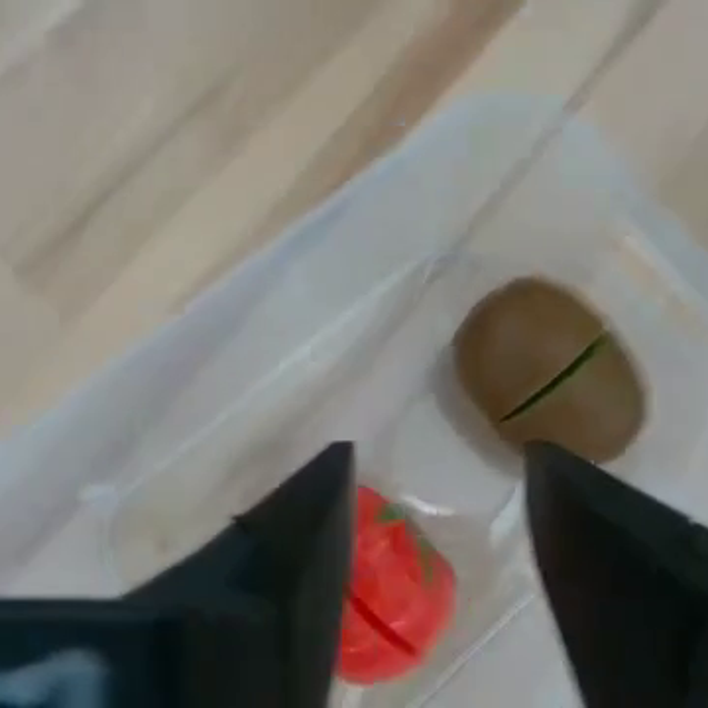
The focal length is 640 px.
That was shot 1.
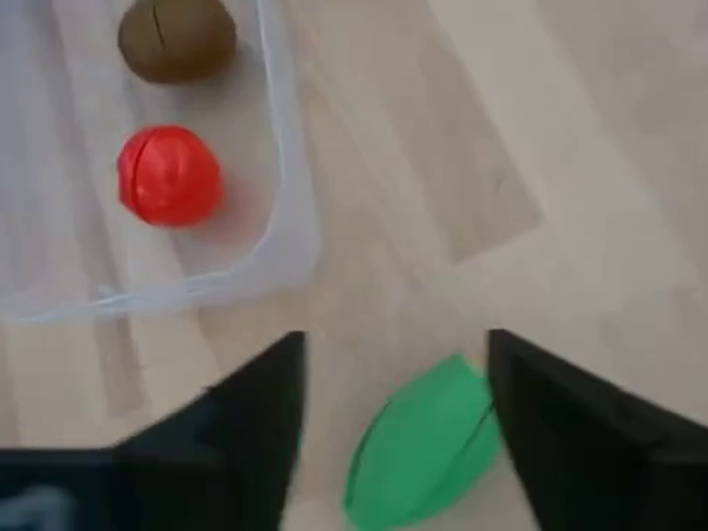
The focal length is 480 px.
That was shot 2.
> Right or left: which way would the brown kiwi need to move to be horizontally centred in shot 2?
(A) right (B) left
A
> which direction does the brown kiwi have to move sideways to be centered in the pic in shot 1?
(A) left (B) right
A
